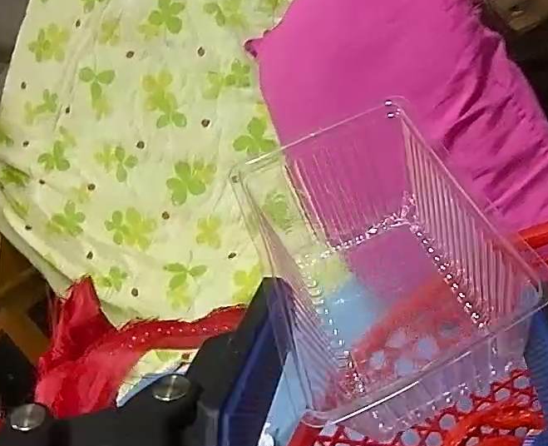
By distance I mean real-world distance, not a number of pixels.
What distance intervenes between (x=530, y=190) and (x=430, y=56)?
4.34 inches

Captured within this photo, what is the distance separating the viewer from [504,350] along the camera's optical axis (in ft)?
0.334

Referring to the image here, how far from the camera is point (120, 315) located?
52.05 inches

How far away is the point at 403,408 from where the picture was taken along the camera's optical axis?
0.107 meters

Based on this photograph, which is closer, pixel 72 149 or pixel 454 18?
pixel 454 18

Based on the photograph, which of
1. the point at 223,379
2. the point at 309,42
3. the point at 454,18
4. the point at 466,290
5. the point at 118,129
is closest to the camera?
the point at 223,379

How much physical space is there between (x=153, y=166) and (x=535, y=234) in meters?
1.068

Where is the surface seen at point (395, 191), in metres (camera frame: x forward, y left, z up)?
(0.160, -0.039, 0.010)

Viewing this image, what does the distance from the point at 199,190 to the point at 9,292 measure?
0.608 metres

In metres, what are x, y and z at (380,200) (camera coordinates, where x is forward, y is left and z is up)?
(0.160, -0.034, 0.007)

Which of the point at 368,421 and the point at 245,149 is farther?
the point at 245,149

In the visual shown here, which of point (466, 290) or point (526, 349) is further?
point (466, 290)

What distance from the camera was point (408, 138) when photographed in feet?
0.495

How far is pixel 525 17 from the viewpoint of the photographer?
0.305 meters

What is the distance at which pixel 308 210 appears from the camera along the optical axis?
0.517ft

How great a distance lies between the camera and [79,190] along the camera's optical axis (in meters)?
1.262

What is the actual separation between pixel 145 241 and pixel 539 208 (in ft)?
3.426

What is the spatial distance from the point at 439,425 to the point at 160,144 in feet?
3.401

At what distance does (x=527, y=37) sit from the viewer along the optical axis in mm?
320

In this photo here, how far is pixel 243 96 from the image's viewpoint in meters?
1.133

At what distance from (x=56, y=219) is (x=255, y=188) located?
4.189 feet

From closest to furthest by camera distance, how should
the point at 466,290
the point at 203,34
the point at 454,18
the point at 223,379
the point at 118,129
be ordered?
1. the point at 223,379
2. the point at 466,290
3. the point at 454,18
4. the point at 203,34
5. the point at 118,129

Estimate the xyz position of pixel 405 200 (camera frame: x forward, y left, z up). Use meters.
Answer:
(0.162, -0.042, 0.007)
